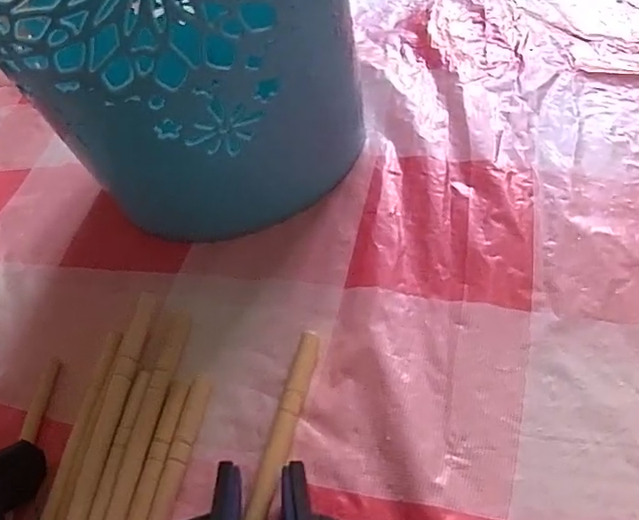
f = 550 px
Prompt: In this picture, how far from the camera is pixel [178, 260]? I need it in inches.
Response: I'd say 7.2 inches.

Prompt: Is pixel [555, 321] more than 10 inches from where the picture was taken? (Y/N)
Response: N

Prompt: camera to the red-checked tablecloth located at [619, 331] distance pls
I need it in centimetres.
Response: Estimated at 13.8 centimetres.

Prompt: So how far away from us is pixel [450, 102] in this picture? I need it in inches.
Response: Pixel [450, 102] sits about 8.2 inches away.

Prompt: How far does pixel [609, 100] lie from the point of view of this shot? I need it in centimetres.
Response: Roughly 19.6 centimetres.

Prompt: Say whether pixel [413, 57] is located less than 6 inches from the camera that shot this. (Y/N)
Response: N

